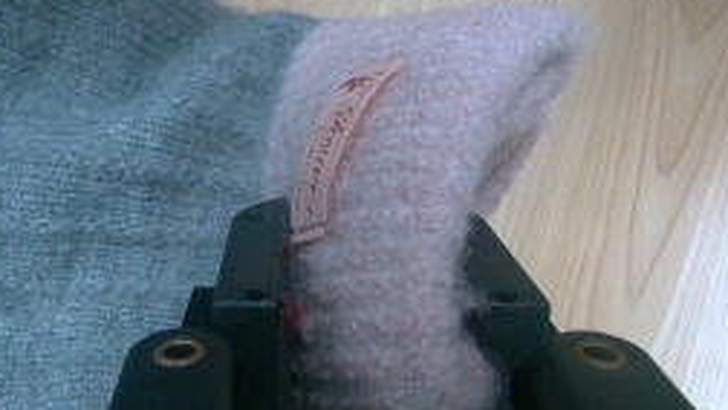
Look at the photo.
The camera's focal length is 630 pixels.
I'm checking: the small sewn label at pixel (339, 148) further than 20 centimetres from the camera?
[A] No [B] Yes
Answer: A
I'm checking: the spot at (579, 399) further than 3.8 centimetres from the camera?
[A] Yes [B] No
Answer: A
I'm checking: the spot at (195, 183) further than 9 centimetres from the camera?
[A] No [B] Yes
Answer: B
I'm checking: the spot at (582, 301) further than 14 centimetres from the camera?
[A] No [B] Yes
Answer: B
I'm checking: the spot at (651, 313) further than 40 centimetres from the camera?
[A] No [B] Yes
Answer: A
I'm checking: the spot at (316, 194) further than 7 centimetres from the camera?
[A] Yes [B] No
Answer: A
